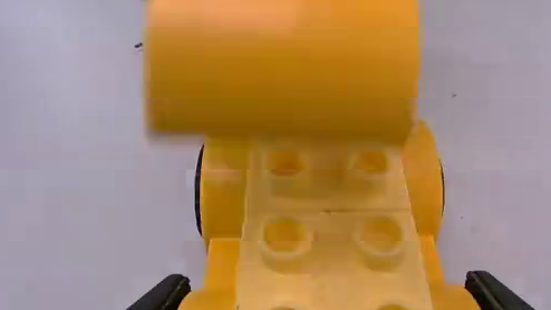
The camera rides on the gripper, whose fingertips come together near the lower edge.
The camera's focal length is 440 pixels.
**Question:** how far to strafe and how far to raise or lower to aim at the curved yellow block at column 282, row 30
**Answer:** 0.3 inches left; 2.4 inches up

